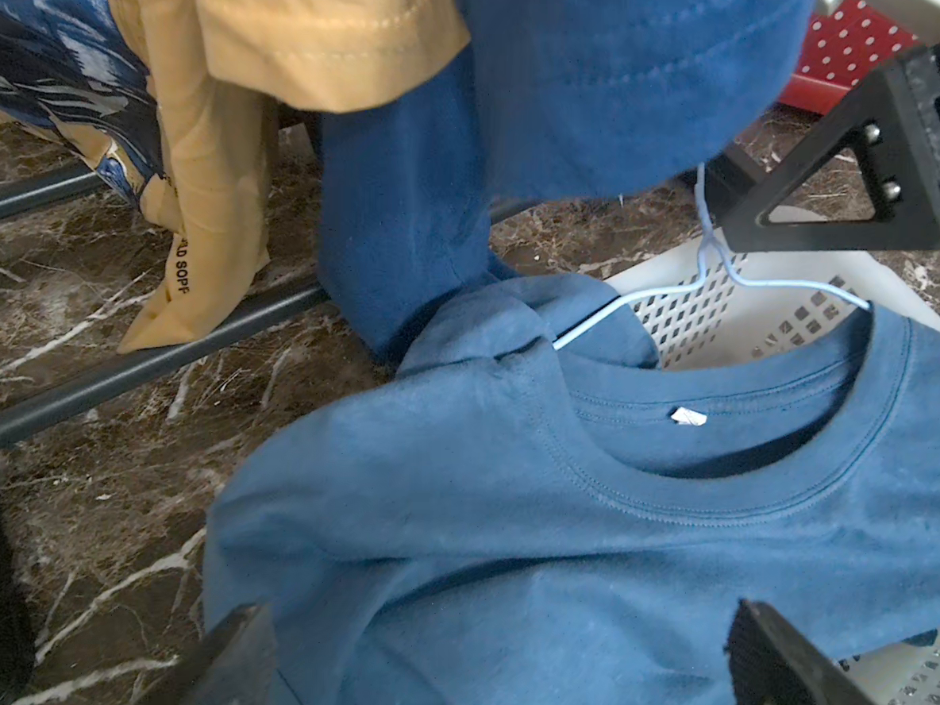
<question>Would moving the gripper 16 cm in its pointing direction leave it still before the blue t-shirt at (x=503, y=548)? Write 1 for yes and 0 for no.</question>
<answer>0</answer>
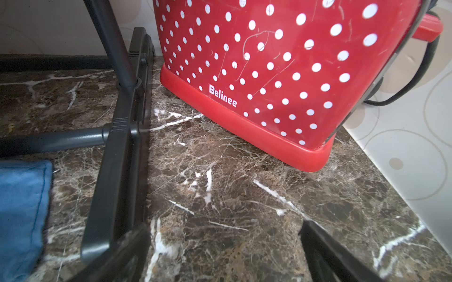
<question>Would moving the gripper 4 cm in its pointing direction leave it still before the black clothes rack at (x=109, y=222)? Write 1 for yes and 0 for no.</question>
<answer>0</answer>
